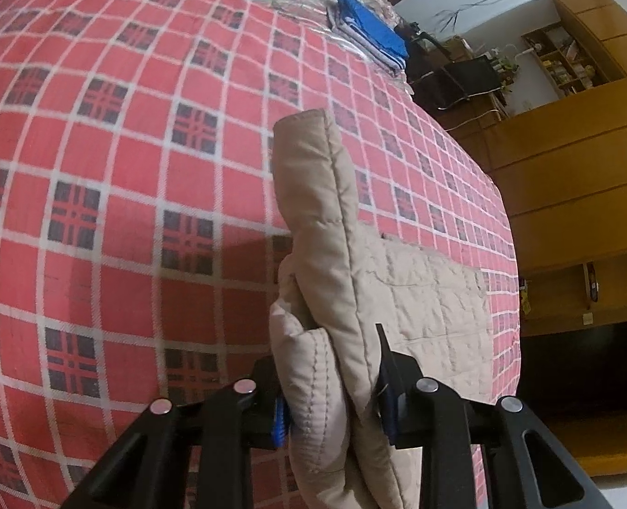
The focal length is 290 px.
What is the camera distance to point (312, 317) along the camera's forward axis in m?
0.09

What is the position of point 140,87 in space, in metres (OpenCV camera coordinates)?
(-0.161, -0.151, 0.189)

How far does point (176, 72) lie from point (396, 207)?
1.030 ft

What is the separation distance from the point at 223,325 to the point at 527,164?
1.94m

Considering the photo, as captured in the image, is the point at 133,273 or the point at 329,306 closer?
the point at 329,306

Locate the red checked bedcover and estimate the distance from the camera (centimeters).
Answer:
(103,231), 16.1 centimeters

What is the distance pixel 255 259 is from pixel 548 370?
2502mm

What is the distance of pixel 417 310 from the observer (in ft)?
0.95

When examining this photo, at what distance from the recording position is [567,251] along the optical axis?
1.12 m

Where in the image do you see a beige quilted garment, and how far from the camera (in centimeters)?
[330, 295], 8.8 centimeters

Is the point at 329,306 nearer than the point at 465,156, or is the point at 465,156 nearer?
the point at 329,306

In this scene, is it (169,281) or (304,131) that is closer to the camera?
(304,131)

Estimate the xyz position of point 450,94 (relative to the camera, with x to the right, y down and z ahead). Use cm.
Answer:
(101.9, -123.2, 172.2)

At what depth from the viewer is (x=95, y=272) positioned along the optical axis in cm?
15.3

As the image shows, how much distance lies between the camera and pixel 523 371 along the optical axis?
1.72m

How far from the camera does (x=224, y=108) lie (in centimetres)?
23.7

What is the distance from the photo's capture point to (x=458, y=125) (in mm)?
1806

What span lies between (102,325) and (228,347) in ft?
0.32

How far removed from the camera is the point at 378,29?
1072mm
